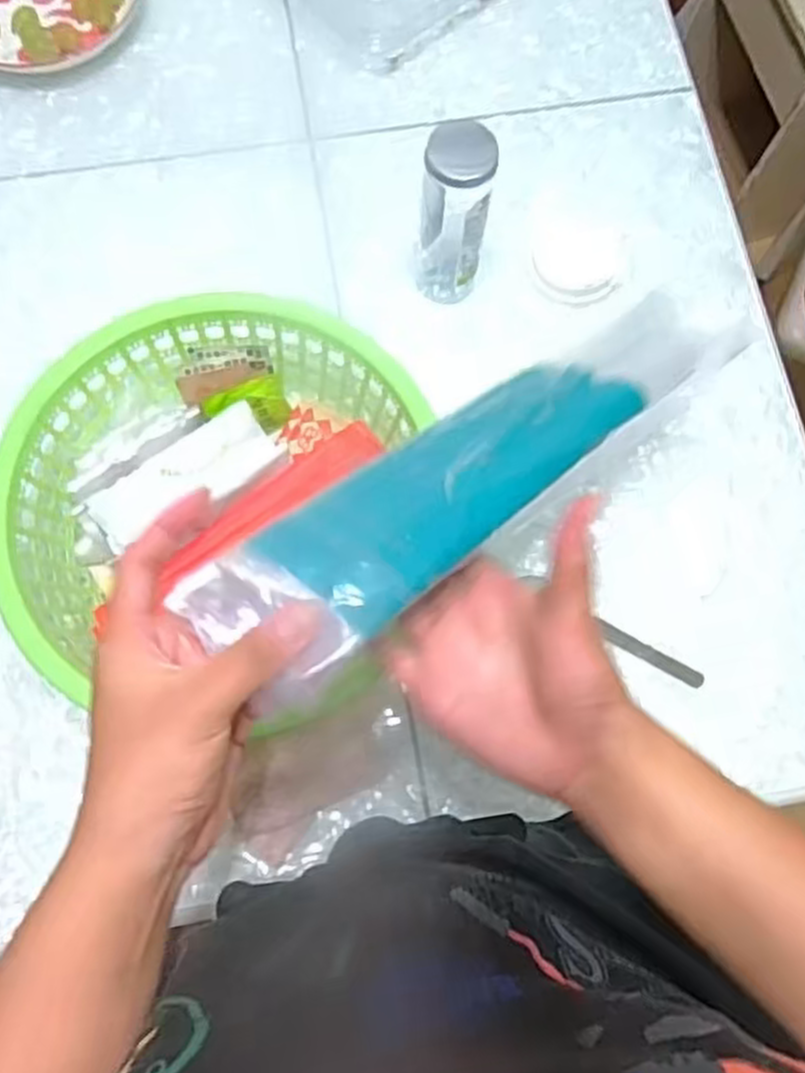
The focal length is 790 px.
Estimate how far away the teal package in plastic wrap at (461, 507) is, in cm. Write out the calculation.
Endpoints: (266, 727), (744, 327)
Actual size ~ 32.5 cm
Size in pixels = sqrt((744 - 266)**2 + (727 - 327)**2) = 623 px
Depth = focal length * actual size / size in pixels = 790 * 32.5 / 623 = 41.2 cm
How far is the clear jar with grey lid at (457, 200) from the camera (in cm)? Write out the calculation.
Endpoints: (464, 119), (449, 304)
Actual size ~ 15.2 cm
Size in pixels = sqrt((464 - 449)**2 + (304 - 119)**2) = 186 px
Depth = focal length * actual size / size in pixels = 790 * 15.2 / 186 = 64.6 cm
